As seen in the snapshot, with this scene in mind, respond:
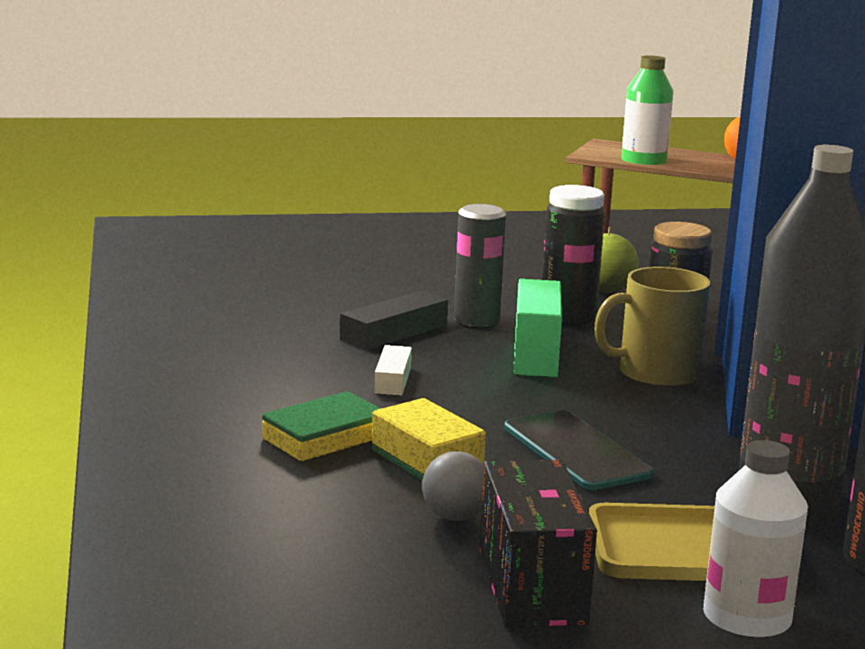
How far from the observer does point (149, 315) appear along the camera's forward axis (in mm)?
1654

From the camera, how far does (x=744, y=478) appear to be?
1.039m

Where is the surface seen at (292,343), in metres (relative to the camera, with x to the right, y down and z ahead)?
(-0.152, 0.021, 1.587)

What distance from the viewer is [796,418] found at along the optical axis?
119.4 cm

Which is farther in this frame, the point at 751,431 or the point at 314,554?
the point at 751,431

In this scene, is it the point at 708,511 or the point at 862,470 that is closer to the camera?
the point at 862,470

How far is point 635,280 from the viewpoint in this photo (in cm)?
154.7

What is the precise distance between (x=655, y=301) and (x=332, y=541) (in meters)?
0.487

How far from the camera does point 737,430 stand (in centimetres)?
139.0

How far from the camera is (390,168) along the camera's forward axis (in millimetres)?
5049

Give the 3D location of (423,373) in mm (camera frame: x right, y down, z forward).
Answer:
(-9, 51, 1518)

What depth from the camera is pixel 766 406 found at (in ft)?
3.959

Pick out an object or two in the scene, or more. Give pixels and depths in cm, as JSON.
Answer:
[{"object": "bottle", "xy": [756, 545], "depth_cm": 103.0}]

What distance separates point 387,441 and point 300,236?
2.375ft

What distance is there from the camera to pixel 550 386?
1.499 metres

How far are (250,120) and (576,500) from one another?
4.802 meters

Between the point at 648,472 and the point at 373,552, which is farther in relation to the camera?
the point at 648,472

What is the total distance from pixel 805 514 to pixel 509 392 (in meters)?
0.483
